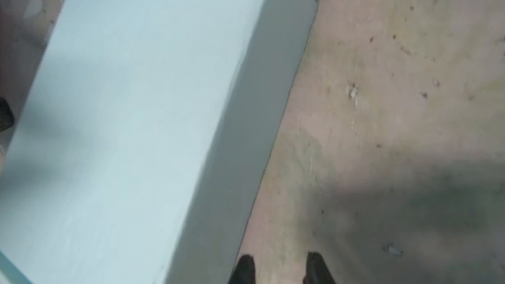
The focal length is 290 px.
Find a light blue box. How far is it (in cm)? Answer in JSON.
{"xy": [114, 224], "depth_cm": 10.6}
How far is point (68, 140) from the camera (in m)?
0.122
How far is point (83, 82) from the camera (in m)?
0.125
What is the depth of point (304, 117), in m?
0.131
